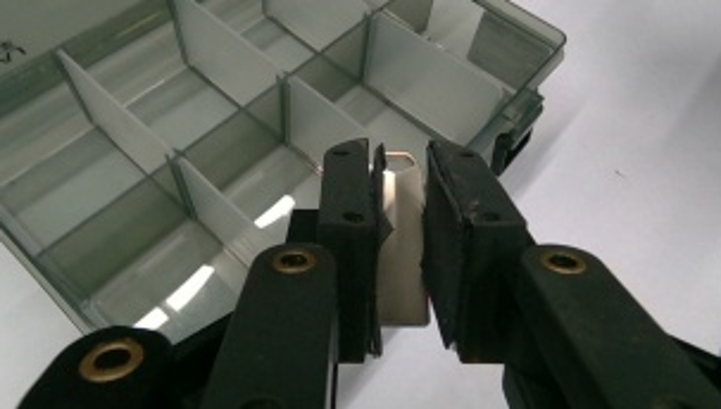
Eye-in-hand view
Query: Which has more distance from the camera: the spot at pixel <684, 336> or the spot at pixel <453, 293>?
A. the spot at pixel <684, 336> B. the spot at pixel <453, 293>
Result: A
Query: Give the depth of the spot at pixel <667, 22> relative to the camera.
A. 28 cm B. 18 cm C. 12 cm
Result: A
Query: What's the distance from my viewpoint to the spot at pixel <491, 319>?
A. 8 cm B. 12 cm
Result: A
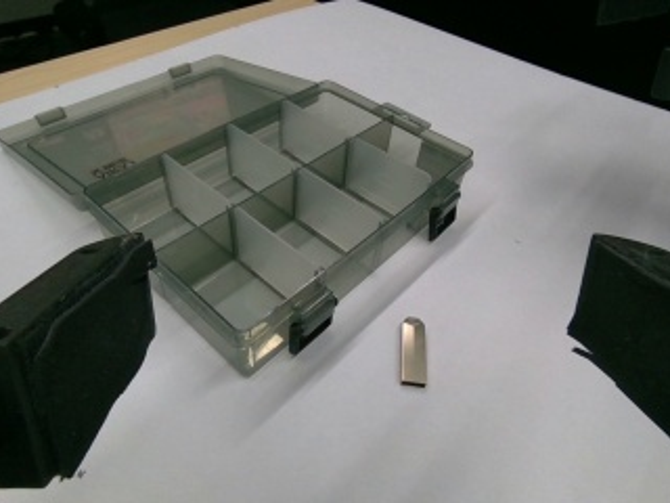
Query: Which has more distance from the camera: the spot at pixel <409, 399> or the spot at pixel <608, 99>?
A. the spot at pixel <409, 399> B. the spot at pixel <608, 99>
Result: B
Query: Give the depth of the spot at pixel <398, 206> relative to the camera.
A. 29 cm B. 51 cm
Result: A
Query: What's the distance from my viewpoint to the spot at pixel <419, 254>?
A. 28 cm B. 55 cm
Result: A
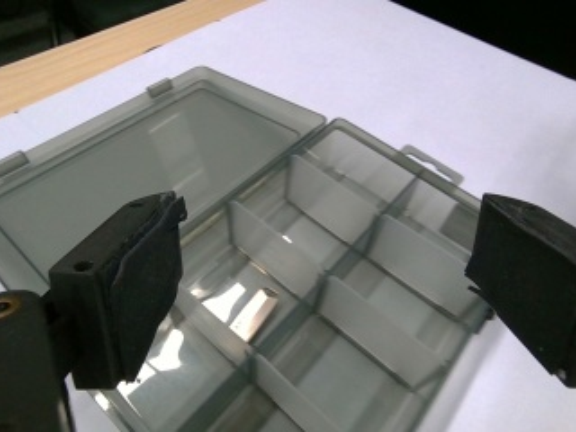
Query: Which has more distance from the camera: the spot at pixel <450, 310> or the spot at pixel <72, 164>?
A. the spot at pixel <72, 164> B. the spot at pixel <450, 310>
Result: A
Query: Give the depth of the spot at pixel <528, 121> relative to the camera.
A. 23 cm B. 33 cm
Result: B
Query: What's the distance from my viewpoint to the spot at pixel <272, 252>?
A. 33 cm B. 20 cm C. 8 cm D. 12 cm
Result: B
